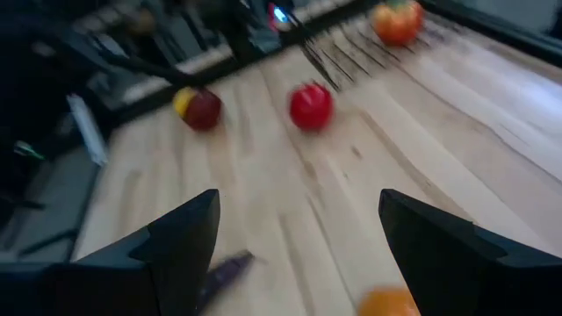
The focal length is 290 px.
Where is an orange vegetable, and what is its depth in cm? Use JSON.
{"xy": [397, 17], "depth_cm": 46.9}
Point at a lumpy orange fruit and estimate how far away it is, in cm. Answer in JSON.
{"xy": [389, 302], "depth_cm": 21.1}
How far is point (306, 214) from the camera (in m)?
0.343
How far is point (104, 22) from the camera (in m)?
0.331
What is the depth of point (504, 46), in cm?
42.0
